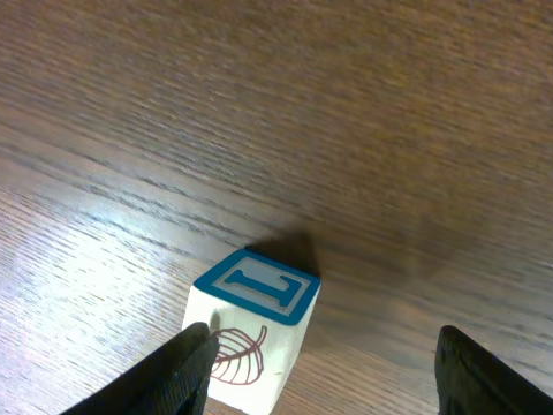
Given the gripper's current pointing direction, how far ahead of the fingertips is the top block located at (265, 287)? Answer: About 14 millimetres
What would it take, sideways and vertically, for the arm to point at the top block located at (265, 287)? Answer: 16 millimetres to the left and 7 millimetres up
